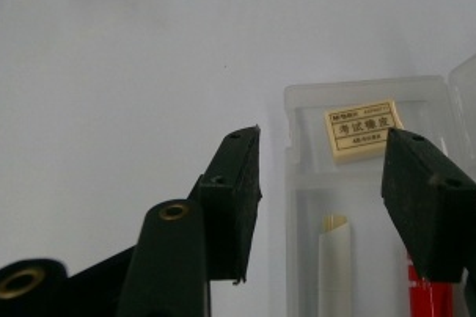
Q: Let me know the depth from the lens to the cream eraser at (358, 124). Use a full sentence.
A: The range from the camera to the cream eraser at (358, 124) is 0.150m.
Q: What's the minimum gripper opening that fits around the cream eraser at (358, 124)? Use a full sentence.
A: To fit around the cream eraser at (358, 124), the fingers should spread 0.031m.
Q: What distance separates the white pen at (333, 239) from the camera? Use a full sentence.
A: Relative to the camera, the white pen at (333, 239) sits at a depth of 0.143m.
